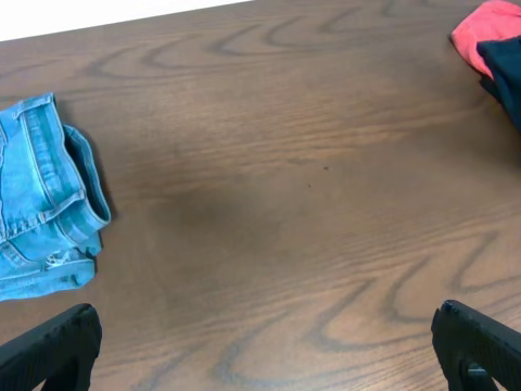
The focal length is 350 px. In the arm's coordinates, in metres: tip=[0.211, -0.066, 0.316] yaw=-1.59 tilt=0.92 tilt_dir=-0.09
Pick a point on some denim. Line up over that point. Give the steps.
Denim: pixel (15, 212)
Spot straight below the gripper: (237, 358)
Offset right in the image: about -0.242 m
Offset up in the image: about 0.135 m
Image right, in the arm's axes = (cos(yaw), sin(yaw)) = (cos(-1.59), sin(-1.59)) = (-0.019, -1.000)
Image up, in the arm's axes = (-sin(yaw), cos(yaw)) = (1.000, -0.019)
Move = offset right * image right + offset up * image up = -0.242 * (-0.019, -1.000) + 0.135 * (1.000, -0.019) = (0.140, 0.239) m
Target = tip + move = (0.211, -0.066) + (0.140, 0.239) = (0.351, 0.173) m
Length of the move = sqrt(0.140^2 + 0.239^2) = 0.277 m
Lined up before moving (within 0.02 m)? 0.277 >= 0.02, so no
